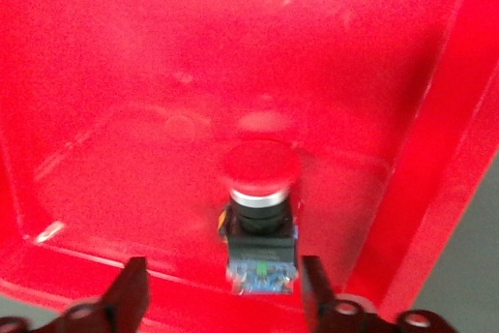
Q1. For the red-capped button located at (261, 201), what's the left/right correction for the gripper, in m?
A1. Right: 0.016 m

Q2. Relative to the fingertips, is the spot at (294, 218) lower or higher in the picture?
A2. Higher

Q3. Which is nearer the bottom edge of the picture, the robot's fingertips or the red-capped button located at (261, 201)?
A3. The robot's fingertips

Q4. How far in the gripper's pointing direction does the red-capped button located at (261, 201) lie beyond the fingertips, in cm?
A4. ~1.7 cm

